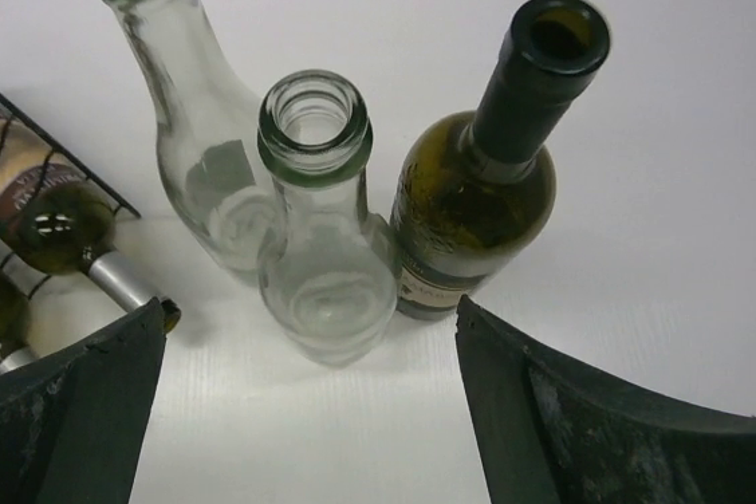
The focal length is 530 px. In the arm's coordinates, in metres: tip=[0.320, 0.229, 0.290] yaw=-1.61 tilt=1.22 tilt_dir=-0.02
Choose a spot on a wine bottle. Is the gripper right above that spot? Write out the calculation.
Wine bottle: at (24, 186)
Going straight down, the gripper lands at: (342, 395)
Offset right in the image ≈ -0.221 m
Offset up in the image ≈ 0.138 m
Image right, in the arm's axes = (cos(yaw), sin(yaw)) = (cos(-1.61), sin(-1.61)) = (-0.039, -0.999)
Image up, in the arm's axes = (-sin(yaw), cos(yaw)) = (0.999, -0.039)
Move = offset right · image right + offset up · image up = -0.221 · (-0.039, -0.999) + 0.138 · (0.999, -0.039) = (0.146, 0.215) m
Target = tip + move = (0.320, 0.229) + (0.146, 0.215) = (0.466, 0.444) m
Distance to move = √(0.146² + 0.215²) = 0.260 m
Lined up (within 0.02 m)? 0.260 ≥ 0.02, so no
